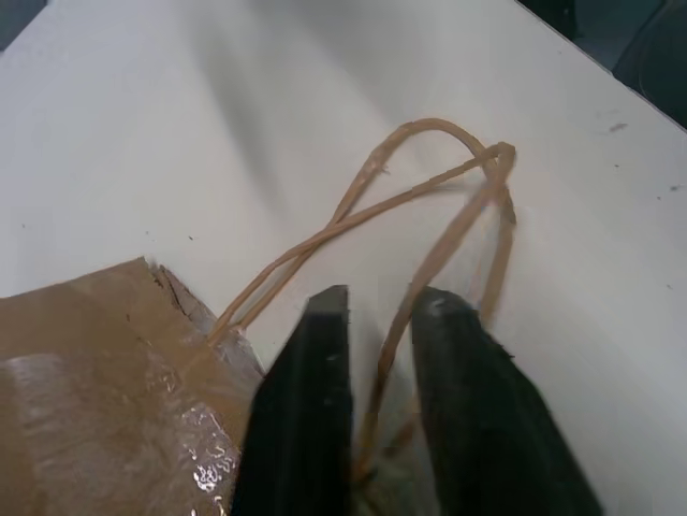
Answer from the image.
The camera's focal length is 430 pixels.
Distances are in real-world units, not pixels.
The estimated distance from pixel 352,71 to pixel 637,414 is 138 millimeters.
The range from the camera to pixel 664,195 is 99 millimeters.
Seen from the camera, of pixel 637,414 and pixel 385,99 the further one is pixel 385,99.
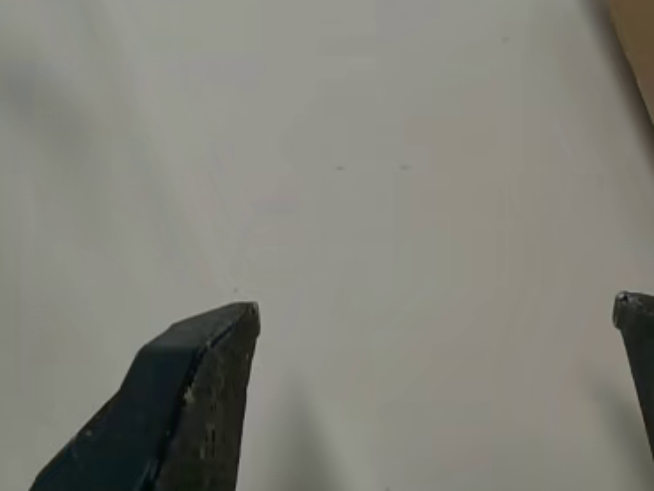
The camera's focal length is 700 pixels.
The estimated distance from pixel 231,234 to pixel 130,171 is 33 millimeters.
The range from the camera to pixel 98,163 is 174 millimeters.
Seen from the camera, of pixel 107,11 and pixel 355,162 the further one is pixel 107,11.
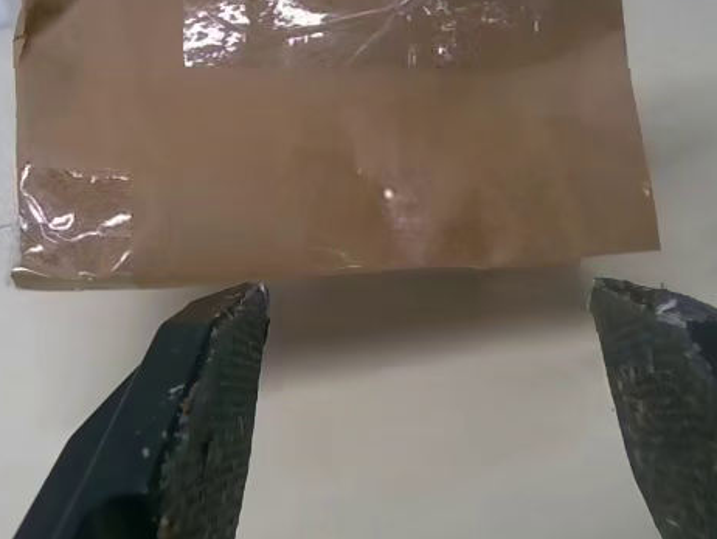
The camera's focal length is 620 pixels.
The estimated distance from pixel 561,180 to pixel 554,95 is 31 millimeters.
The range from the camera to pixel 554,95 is 212 millimeters.
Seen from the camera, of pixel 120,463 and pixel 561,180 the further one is pixel 561,180.
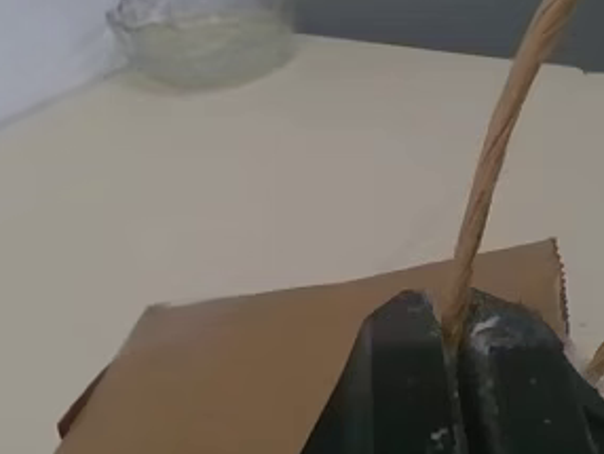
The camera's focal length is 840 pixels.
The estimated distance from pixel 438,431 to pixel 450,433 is 1 millimeter.
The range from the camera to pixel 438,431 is 66 millimeters.
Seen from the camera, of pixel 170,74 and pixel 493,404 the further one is pixel 170,74.
